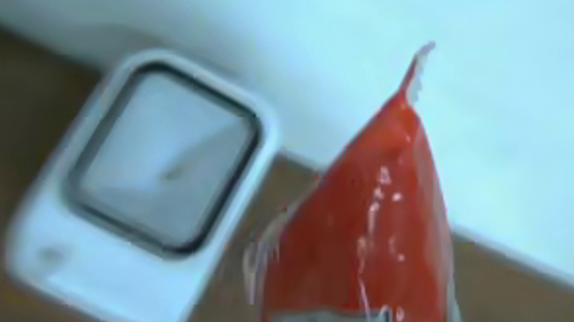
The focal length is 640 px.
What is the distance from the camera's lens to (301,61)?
35.8cm

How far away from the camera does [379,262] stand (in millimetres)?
87

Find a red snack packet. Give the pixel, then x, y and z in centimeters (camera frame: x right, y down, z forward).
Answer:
(371, 244), at (1.2, 1.2, 8.8)

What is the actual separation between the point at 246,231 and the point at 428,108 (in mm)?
135

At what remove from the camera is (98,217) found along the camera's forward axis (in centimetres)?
30.9

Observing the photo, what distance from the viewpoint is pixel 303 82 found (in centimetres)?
37.1

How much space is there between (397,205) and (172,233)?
0.237 m

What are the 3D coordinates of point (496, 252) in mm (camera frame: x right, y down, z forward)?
(152, 66, 443)

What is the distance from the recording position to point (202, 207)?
0.319m

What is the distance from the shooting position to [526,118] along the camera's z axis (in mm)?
331

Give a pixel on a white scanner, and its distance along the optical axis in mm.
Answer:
[147, 186], 318 mm

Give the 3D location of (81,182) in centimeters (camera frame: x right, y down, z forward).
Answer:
(-9.5, 1.0, 31.4)

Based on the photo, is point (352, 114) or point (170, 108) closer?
point (170, 108)

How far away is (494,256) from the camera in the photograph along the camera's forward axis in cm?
44.1

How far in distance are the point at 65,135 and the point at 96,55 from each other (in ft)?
0.185

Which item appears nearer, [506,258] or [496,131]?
[496,131]

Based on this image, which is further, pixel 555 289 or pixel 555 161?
pixel 555 289

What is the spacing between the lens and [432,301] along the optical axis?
0.087m

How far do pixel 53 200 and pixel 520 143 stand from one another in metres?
0.244
